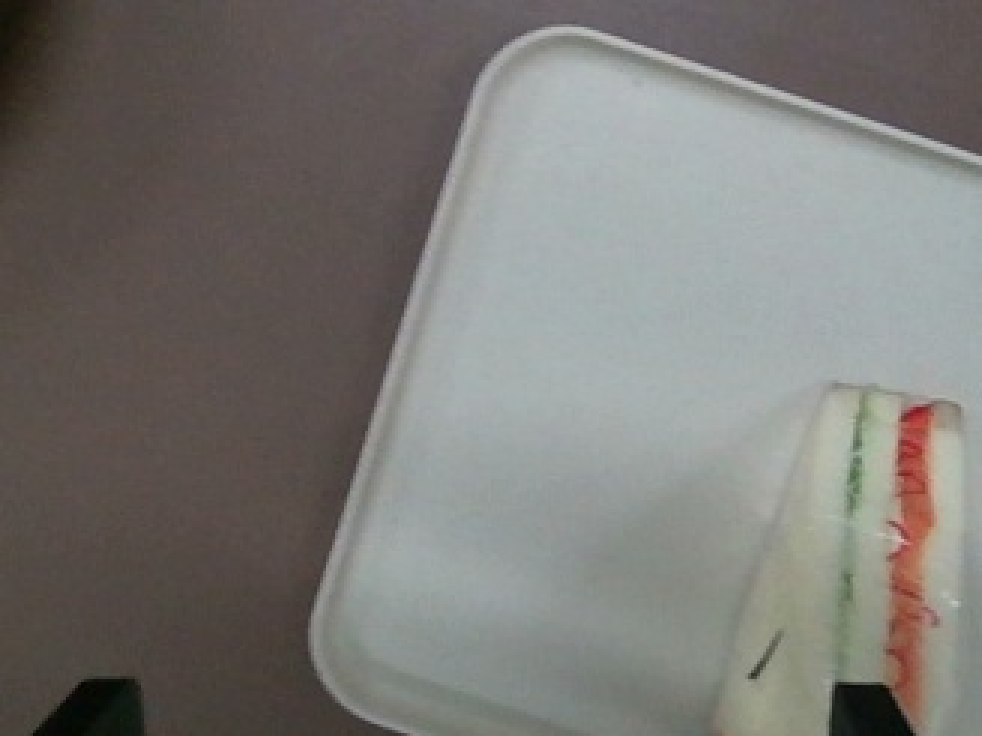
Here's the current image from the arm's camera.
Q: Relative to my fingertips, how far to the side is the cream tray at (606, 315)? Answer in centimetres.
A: Right 2.2 cm
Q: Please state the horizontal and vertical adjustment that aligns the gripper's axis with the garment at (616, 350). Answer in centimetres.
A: Not in view
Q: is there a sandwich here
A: Yes
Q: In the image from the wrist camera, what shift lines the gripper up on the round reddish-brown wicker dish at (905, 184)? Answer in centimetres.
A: Round reddish-brown wicker dish not found
